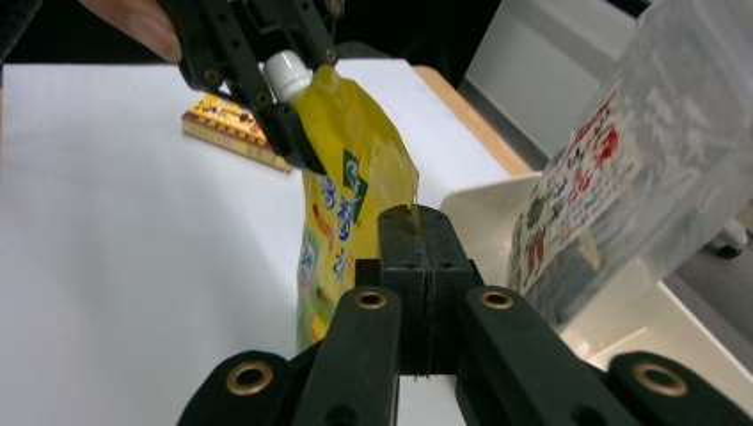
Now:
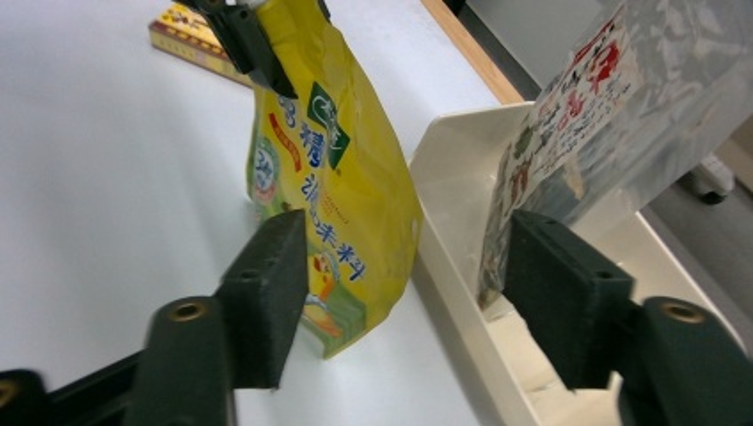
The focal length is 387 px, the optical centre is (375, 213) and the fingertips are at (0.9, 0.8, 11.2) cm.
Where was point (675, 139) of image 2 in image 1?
[683, 217]
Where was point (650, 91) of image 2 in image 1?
[653, 172]
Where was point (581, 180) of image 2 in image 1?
[597, 252]
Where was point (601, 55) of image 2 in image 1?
[601, 136]
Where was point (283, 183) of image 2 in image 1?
[319, 268]
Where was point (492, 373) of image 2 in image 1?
out of view
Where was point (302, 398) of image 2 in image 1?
out of view
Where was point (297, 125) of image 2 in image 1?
[335, 204]
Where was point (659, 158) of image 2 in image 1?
[670, 234]
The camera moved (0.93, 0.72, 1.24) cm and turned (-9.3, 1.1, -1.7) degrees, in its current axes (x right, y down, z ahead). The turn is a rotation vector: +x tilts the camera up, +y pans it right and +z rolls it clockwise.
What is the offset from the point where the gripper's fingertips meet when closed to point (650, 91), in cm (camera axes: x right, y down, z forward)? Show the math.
In image 1: (653, 172)
Lens distortion: small
With the camera's turn undone = (653, 172) rotated by (9.3, -1.1, 1.7) degrees = (652, 116)
Shift in y = 116 - 91 = 25 px
Pixels from centre = 116 - 213 = -97 px
Depth = (focal length × move down - pixels from centre × move ahead) / shift = (387 × 0.72 - (-97) × 1.24) / 25 = (278.64 - (-120.28)) / 25 = 398.92 / 25 = 16.0 cm
Right of the camera = (x - centre x) × depth / focal length = (650 - 375) × 16.0 / 387 = 11.4 cm
Down from the camera = (y - centre y) × depth / focal length = (91 - 213) × 16.0 / 387 = -5.0 cm
Offset = (right, down, depth) - fingertips = (11.4, -5.0, 16.0) - (0.9, 0.8, 11.2) = (10.5, -5.8, 4.8) cm
Between the fingers? no
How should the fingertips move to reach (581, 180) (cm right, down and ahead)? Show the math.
In image 1: (597, 252)
Lens distortion: small, but the shift is too small to rely on once the turn is undone
Estimated depth ≈ 17.8 cm
Right of the camera = (x - centre x) × depth / focal length = (581 - 375) × 17.8 / 387 = 9.5 cm
Down from the camera = (y - centre y) × depth / focal length = (180 - 213) × 17.8 / 387 = -1.5 cm
Offset = (right, down, depth) - fingertips = (9.5, -1.5, 17.8) - (0.9, 0.8, 11.2) = (8.6, -2.3, 6.6) cm
Between the fingers? no
